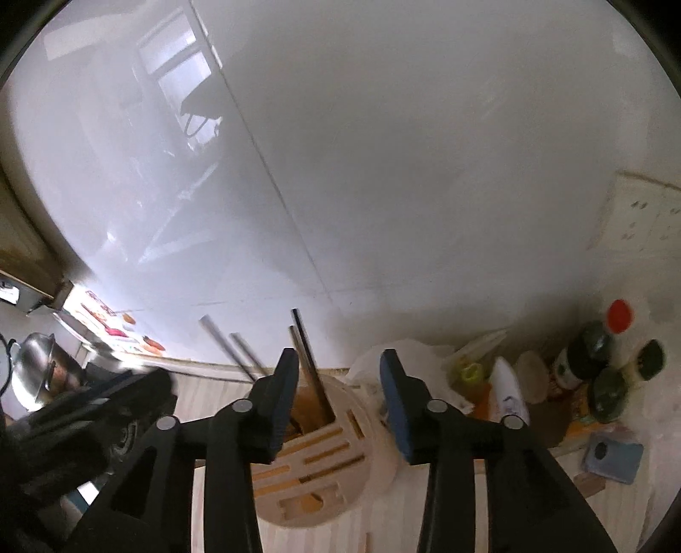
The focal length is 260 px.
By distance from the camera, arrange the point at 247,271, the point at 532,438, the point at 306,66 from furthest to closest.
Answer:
the point at 247,271
the point at 306,66
the point at 532,438

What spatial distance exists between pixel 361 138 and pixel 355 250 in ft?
0.336

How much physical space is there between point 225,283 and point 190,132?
0.180 m

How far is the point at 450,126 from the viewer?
0.479 ft

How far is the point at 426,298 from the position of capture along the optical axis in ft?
0.888

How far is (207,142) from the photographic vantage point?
0.559ft

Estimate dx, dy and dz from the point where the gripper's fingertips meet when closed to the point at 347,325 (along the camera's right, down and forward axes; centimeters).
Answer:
(0.6, 0.8, 19.0)

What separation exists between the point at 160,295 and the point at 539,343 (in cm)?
57.2

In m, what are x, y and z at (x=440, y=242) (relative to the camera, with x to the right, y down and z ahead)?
(0.086, -0.041, 0.219)

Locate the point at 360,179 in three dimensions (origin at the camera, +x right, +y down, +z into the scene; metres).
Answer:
(0.013, -0.083, 0.187)

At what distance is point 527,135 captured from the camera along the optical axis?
134 millimetres

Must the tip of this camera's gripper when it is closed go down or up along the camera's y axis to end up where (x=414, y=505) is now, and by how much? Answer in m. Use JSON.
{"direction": "down", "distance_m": 0.279}

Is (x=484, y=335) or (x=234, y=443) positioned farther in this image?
(x=484, y=335)

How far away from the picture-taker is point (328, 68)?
128 millimetres

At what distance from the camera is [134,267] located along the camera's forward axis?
0.295 meters

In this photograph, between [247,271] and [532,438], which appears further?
[247,271]

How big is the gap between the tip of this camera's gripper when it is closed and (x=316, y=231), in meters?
0.133

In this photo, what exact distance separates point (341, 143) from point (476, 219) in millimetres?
125

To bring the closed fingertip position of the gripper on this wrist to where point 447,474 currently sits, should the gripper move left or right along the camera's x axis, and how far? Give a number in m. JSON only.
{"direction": "right", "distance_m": 0.025}

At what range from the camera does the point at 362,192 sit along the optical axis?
0.195m

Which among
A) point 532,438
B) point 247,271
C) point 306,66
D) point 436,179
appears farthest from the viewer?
point 247,271

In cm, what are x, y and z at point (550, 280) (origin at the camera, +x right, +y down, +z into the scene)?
(23.0, -1.0, 22.5)

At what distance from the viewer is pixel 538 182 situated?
15.8cm

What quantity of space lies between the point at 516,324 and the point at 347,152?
0.933 feet

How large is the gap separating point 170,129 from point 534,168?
0.301 metres

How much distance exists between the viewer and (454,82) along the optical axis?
122 mm

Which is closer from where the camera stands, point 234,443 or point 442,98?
point 234,443
